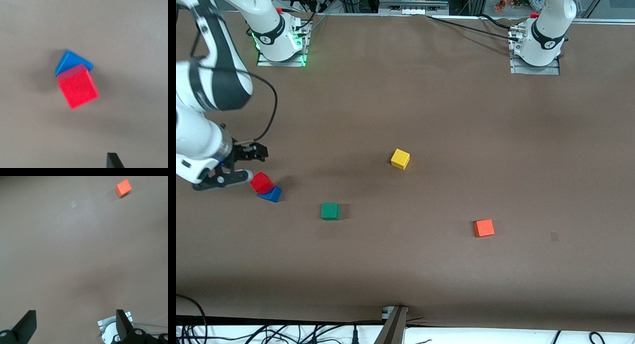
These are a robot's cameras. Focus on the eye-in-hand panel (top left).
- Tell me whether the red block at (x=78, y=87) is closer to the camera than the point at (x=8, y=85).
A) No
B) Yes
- B)
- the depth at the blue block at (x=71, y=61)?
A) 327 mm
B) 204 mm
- A)
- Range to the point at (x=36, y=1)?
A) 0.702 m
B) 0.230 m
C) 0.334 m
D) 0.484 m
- C)
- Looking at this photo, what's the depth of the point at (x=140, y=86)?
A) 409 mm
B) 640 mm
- A)
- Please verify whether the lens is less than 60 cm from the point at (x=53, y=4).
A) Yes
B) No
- A)
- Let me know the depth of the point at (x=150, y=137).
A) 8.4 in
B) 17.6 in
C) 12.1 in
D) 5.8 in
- B)
